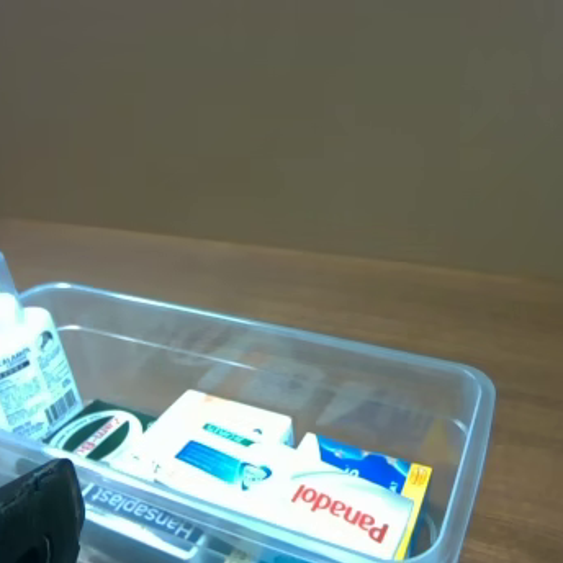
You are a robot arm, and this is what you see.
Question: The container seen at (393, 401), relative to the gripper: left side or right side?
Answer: right

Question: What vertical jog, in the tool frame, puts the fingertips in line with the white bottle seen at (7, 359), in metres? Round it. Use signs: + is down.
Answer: 0.09

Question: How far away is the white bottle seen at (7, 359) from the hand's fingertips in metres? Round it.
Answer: 0.29

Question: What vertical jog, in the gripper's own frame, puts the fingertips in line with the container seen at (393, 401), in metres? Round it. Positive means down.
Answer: 0.11

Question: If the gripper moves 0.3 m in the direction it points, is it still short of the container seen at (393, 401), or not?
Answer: No.

